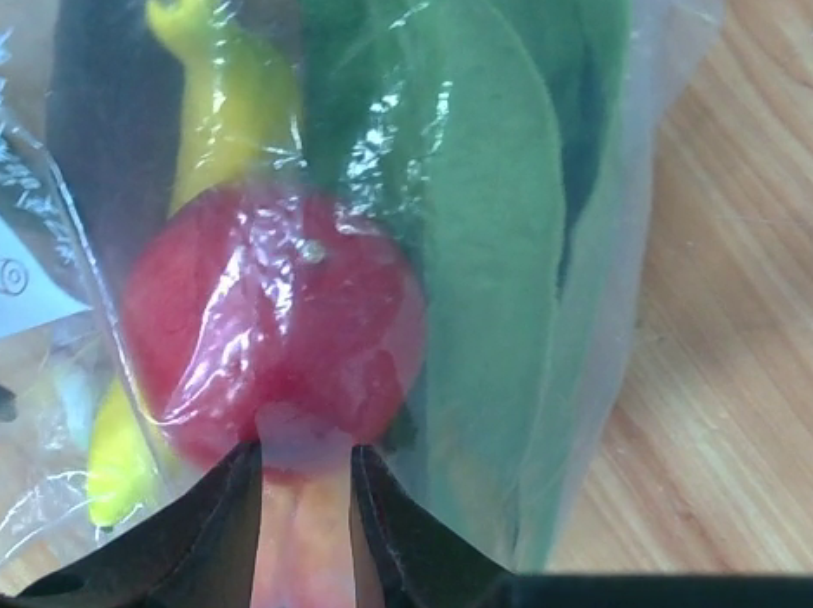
With the camera held level facing north, which way from centre lies the yellow banana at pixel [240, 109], west or east?
west
The red round fruit at pixel [274, 321] would fall on which page of a book spread, left or right, if the image is printed mirrored?
right
Assuming x increases rightward, does the yellow banana have a smaller x-coordinate than the image's centre pixel?
yes
